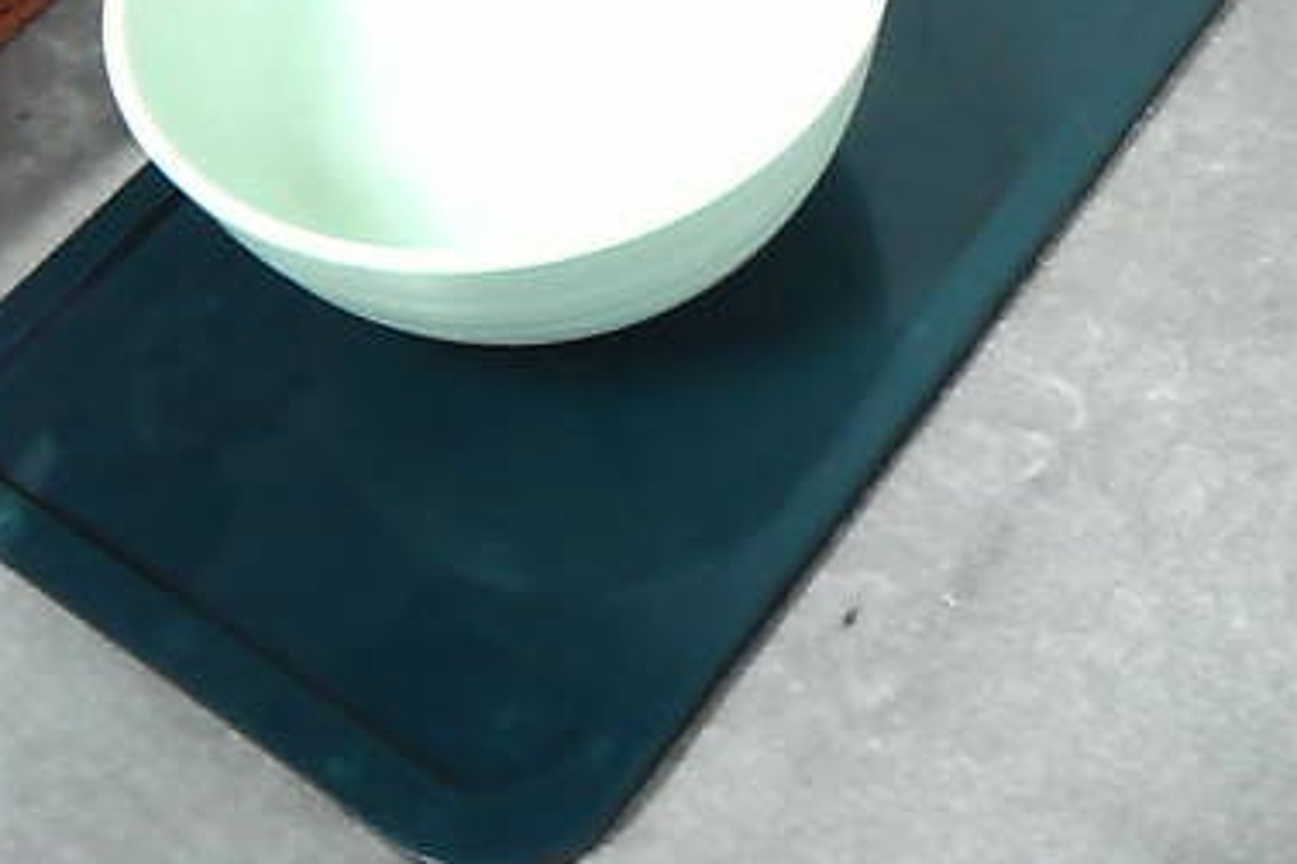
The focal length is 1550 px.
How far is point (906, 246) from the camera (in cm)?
30.0
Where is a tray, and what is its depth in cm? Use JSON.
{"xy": [466, 580], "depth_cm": 27.5}
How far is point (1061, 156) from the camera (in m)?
0.30
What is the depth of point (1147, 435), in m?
0.28
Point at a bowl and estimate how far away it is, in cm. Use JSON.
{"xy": [497, 29], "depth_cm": 31.6}
